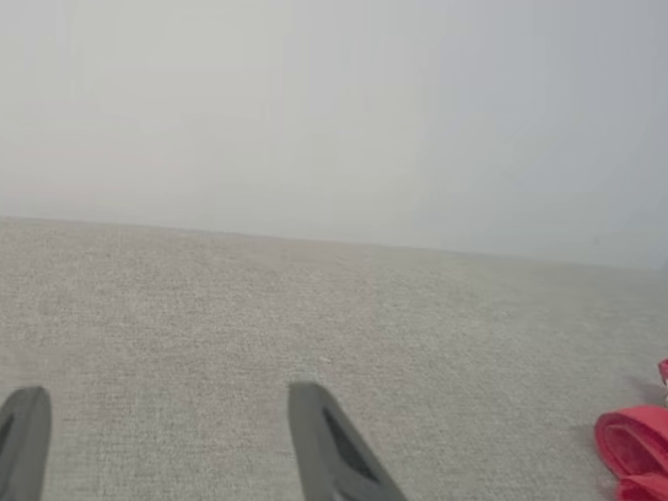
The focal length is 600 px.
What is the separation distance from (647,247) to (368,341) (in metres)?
0.593

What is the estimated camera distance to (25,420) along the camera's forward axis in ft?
0.261

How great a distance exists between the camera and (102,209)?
0.564 metres

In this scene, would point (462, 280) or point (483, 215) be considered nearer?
point (462, 280)

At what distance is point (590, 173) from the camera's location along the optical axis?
0.724m

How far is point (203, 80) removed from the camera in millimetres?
543

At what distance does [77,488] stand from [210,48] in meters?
0.433

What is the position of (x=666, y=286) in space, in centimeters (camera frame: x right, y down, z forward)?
(22.8, 2.7, 48.7)

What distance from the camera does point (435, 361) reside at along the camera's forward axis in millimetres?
317

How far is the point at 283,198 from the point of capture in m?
0.625

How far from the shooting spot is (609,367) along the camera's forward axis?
13.92 inches

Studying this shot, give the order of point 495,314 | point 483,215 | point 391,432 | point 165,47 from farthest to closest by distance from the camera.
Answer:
point 483,215, point 165,47, point 495,314, point 391,432

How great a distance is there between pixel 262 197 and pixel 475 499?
1.387 ft

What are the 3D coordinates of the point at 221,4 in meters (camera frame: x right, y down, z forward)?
(-0.097, -0.212, 0.520)

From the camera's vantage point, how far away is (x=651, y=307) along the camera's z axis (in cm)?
44.4

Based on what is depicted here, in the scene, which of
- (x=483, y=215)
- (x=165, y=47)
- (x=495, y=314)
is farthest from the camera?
(x=483, y=215)

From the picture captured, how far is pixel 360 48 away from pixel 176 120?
0.586ft

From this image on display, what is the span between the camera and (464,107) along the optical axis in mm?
641

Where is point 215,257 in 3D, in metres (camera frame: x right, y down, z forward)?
(-0.073, 0.003, 0.369)

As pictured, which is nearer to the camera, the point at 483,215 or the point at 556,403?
the point at 556,403

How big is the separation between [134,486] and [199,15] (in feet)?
1.422

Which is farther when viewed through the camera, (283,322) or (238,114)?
(238,114)

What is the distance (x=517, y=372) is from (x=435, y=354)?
40 mm
